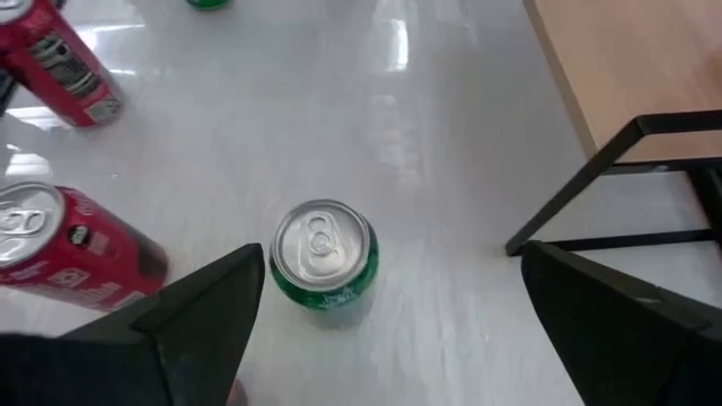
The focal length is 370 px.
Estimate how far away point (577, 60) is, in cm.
23.7
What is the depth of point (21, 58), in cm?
30.2
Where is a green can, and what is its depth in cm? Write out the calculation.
Location: (324, 246)
Endpoints: (276, 231), (373, 279)
Size in pixels = √((373 - 276)² + (279 - 231)²) = 108 px
Actual size ≈ 6.2 cm
Depth = focal length × actual size / size in pixels = 370 × 6.2 / 108 = 21.2 cm
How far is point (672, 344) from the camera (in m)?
0.061
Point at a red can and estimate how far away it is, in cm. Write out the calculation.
Location: (79, 258)
Endpoints: (65, 300), (92, 199)
Size in pixels = √((92 - 65)² + (300 - 199)²) = 105 px
Actual size ≈ 6.7 cm
Depth = focal length × actual size / size in pixels = 370 × 6.7 / 105 = 23.6 cm
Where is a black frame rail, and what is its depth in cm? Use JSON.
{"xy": [668, 123], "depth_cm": 17.2}
